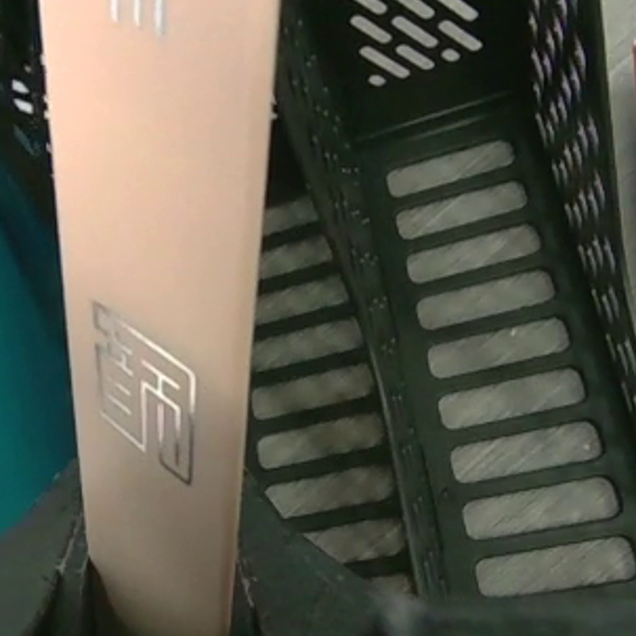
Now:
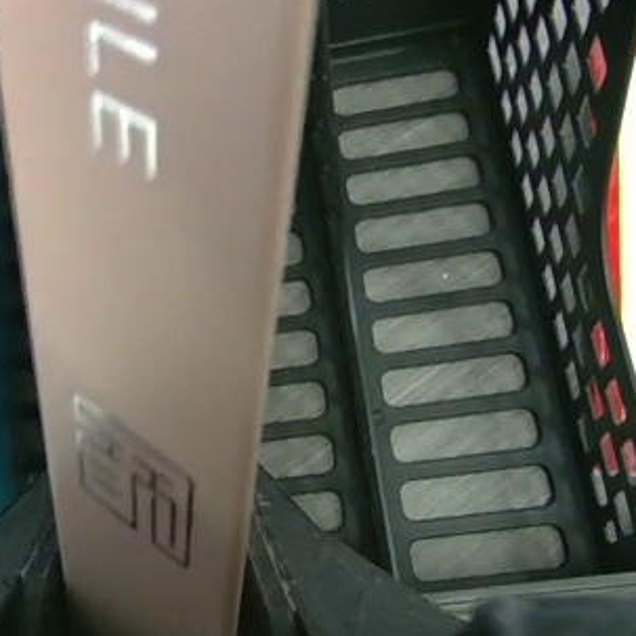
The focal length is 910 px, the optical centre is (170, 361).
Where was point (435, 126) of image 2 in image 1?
[492, 198]
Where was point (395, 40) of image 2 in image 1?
[442, 119]
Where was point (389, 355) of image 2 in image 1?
[456, 431]
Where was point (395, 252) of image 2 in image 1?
[458, 327]
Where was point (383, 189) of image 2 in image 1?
[441, 266]
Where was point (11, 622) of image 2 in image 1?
on the gripper
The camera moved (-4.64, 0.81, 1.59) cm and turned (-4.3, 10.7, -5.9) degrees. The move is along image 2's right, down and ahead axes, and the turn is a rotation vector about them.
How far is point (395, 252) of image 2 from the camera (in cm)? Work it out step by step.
In image 1: (458, 327)
Lens distortion: small
Corrected for the turn = (458, 327) rotated by (4.3, -10.7, 5.9) degrees = (286, 281)
Disparity in x = 286 - 395 = -109 px
Pixels from centre = 286 - 170 = 116 px
Depth = (focal length · move right - pixels from centre · move ahead) / disparity = (910 · (-4.64) - 116 · 1.59) / (-109) = (-4222.4 - 184.44) / (-109) = -4406.84 / (-109) = 40.4 cm
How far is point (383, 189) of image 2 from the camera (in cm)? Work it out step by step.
In image 1: (441, 266)
Lens distortion: small
Corrected for the turn = (441, 266) rotated by (4.3, -10.7, 5.9) degrees = (277, 220)
Disparity in x = 277 - 383 = -106 px
Pixels from centre = 277 - 170 = 107 px
Depth = (focal length · move right - pixels from centre · move ahead) / disparity = (910 · (-4.64) - 107 · 1.59) / (-106) = (-4222.4 - 170.13) / (-106) = -4392.53 / (-106) = 41.4 cm
